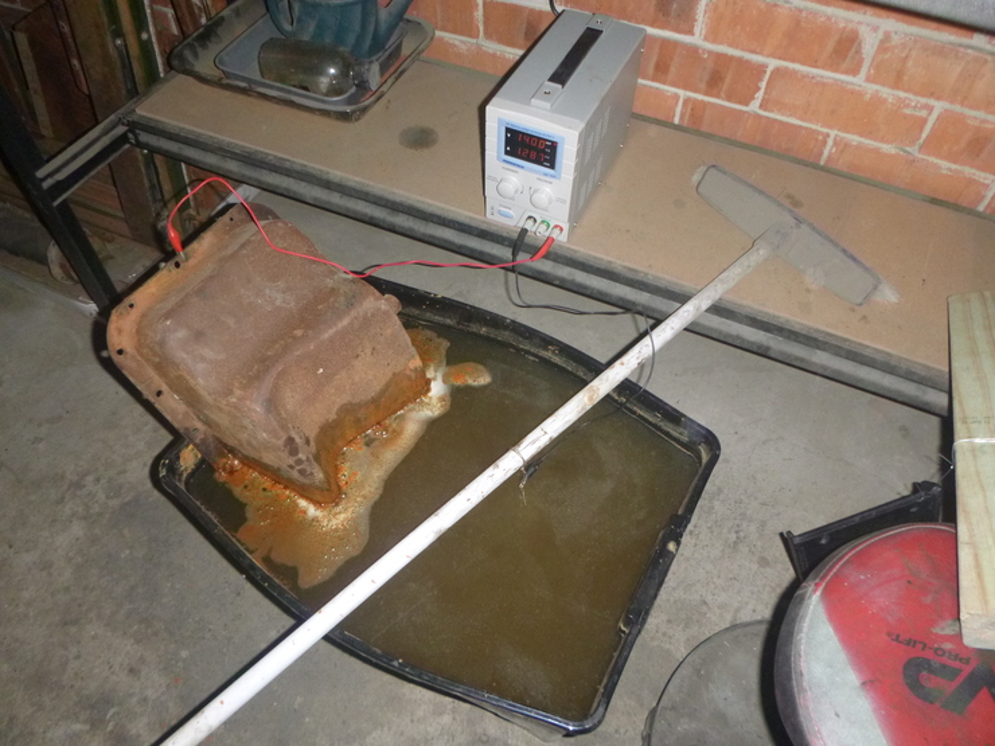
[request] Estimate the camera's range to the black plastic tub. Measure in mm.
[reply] 1104 mm or so.
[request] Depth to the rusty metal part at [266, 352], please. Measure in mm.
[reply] Approximately 1006 mm.
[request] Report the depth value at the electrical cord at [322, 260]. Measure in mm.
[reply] Estimated at 1091 mm.
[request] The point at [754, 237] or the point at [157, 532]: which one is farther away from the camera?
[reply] Probably the point at [157, 532].
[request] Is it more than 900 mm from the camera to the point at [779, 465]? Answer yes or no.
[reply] Yes.
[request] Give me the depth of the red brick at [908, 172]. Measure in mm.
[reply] It's 1232 mm away.
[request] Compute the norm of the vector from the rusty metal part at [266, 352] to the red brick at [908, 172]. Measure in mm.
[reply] Best guess: 891 mm.
